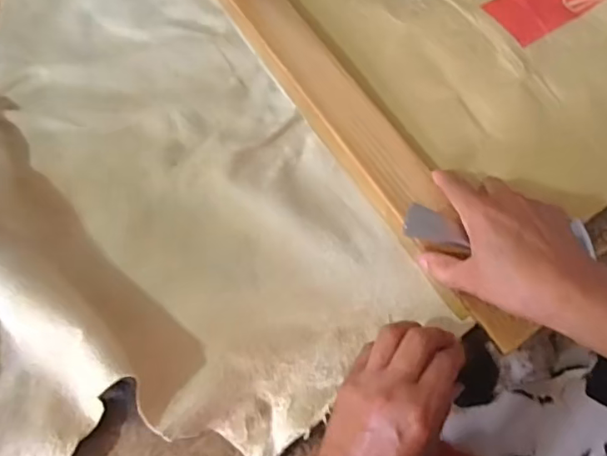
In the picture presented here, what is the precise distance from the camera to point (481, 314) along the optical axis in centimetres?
36.6

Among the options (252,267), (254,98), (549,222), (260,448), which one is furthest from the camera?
(254,98)

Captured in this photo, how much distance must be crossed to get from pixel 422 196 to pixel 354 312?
10.4 cm

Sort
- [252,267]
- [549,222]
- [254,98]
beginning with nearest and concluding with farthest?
[549,222] → [252,267] → [254,98]

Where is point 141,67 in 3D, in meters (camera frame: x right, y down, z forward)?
(-0.146, -0.147, 0.493)

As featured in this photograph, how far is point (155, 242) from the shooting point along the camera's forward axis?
431 mm

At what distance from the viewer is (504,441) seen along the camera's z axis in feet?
3.73

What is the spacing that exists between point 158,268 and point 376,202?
176 mm

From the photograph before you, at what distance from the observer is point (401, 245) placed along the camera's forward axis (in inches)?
16.00

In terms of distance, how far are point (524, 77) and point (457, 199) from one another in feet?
0.51

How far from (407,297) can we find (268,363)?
0.11 metres

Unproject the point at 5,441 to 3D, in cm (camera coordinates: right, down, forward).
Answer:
(-18.8, 13.5, 37.3)

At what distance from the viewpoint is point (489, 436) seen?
114.8 centimetres

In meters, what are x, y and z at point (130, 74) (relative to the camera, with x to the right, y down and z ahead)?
(-0.155, -0.140, 0.489)

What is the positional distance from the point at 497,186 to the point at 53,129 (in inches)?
14.80

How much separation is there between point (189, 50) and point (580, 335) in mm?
409

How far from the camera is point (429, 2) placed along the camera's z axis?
47.7cm

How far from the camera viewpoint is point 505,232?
32.6 cm

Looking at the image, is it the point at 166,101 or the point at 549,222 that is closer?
the point at 549,222

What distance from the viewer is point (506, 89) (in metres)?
0.43

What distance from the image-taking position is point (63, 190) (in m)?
0.46

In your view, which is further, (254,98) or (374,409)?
(254,98)
